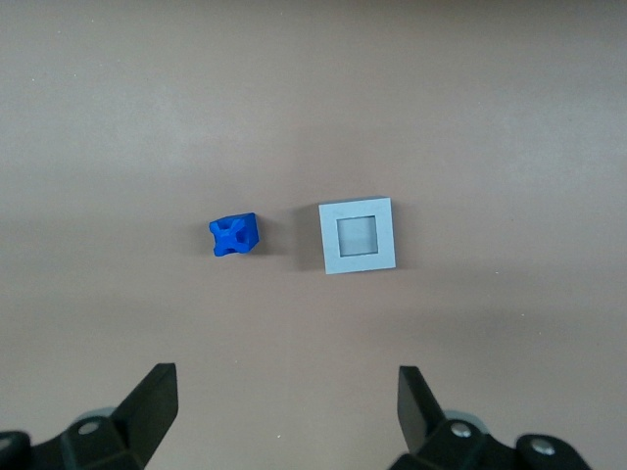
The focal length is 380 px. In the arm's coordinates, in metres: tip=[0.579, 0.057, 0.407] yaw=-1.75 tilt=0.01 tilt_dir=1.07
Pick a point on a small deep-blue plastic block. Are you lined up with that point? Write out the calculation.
Small deep-blue plastic block: at (236, 234)
Where the gripper would land: (316, 237)
Gap right in the image ~ -0.100 m
Gap up in the image ~ 0.015 m
Image right, in the arm's axes = (cos(yaw), sin(yaw)) = (cos(-1.75), sin(-1.75)) = (-0.178, -0.984)
Image up, in the arm's axes = (-sin(yaw), cos(yaw)) = (0.984, -0.178)
Move = gap right * image right + gap up * image up = -0.100 * (-0.178, -0.984) + 0.015 * (0.984, -0.178) = (0.033, 0.096) m
Target = tip + move = (0.579, 0.057) + (0.033, 0.096) = (0.612, 0.153) m
Distance to move = sqrt(0.033**2 + 0.096**2) = 0.102 m
Lined up (within 0.02 m)? 0.102 >= 0.02, so no
